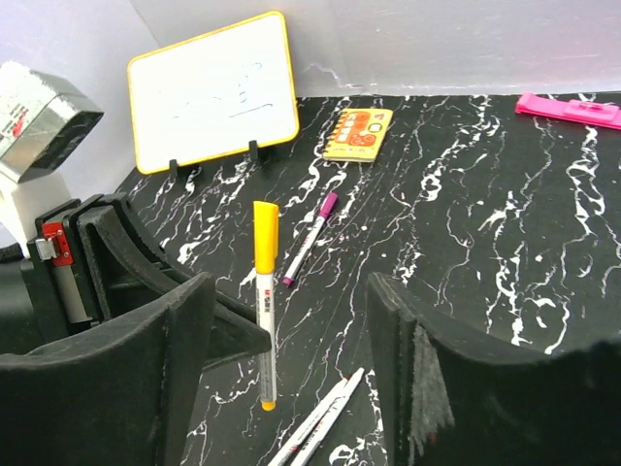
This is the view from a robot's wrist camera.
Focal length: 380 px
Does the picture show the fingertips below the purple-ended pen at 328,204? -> yep
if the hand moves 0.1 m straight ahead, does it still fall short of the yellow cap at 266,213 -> nope
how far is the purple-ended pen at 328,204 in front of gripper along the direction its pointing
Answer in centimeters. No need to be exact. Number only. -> 27
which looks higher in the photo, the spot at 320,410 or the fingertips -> the fingertips
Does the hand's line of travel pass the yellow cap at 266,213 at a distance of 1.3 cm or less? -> nope
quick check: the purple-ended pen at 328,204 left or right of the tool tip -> right
